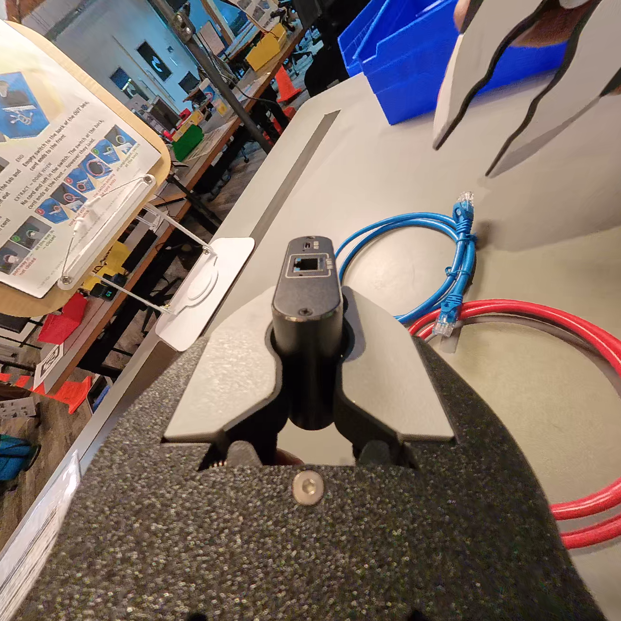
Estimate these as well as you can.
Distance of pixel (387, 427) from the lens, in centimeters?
6.4 centimeters

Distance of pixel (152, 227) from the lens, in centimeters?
155.3 centimeters

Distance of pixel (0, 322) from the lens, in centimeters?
189.2 centimeters

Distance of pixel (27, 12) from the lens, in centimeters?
424.8 centimeters

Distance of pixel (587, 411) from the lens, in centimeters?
14.7 centimeters

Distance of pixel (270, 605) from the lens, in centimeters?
3.7 centimeters

